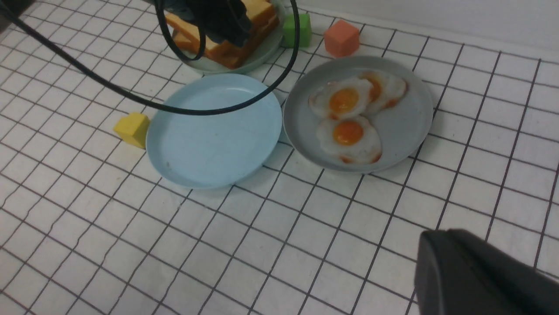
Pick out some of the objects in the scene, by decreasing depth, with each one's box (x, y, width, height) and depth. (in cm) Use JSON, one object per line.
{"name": "pale green plate", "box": [183, 0, 103, 74], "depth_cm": 61.0}
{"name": "green block", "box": [283, 14, 29, 34], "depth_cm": 57.9}
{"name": "red block", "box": [324, 20, 36, 38], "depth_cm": 55.0}
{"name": "yellow block", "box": [113, 112, 37, 36], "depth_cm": 53.4}
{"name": "light blue plate", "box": [146, 74, 136, 115], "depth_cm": 53.2}
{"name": "fried egg", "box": [359, 71, 49, 46], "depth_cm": 52.2}
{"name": "fried egg", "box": [308, 77, 65, 43], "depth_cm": 50.7}
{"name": "gray plate", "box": [283, 56, 150, 117], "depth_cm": 49.6}
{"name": "fried egg", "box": [317, 116, 65, 48], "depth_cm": 49.4}

